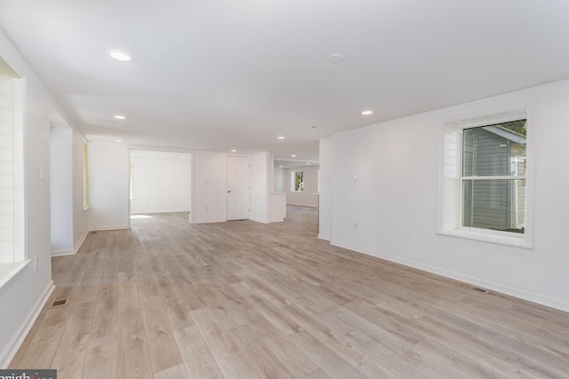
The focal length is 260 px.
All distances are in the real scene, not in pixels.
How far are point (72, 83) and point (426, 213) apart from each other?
4678mm

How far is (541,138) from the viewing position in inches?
106

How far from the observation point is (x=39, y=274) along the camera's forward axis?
2.57 m

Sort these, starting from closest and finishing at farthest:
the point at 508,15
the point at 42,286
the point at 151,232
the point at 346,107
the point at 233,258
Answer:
the point at 508,15 → the point at 42,286 → the point at 346,107 → the point at 233,258 → the point at 151,232

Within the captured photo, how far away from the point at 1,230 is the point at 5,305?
2.26 feet

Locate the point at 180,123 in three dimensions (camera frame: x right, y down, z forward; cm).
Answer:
(-183, -116, 459)

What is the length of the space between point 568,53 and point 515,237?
205 cm

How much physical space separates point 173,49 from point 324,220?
4496 millimetres

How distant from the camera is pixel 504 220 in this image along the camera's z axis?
3.25 m

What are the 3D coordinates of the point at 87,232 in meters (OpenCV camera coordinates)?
(-4.64, 1.01, 6.18)

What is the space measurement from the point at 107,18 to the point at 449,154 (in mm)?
3979

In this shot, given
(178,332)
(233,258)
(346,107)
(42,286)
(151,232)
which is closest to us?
(178,332)

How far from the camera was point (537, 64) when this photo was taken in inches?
88.3

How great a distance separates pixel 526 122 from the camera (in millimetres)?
2813

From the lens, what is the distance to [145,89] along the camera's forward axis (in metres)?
2.95

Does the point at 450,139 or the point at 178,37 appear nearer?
the point at 178,37

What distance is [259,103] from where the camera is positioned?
337 centimetres

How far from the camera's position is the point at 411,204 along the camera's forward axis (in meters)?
3.89

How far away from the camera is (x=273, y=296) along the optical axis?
281 cm

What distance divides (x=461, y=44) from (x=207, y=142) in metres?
5.68

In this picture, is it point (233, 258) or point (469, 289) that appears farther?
point (233, 258)

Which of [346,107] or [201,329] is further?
[346,107]

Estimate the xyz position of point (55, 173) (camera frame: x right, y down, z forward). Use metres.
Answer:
(-3.68, -0.25, 4.22)
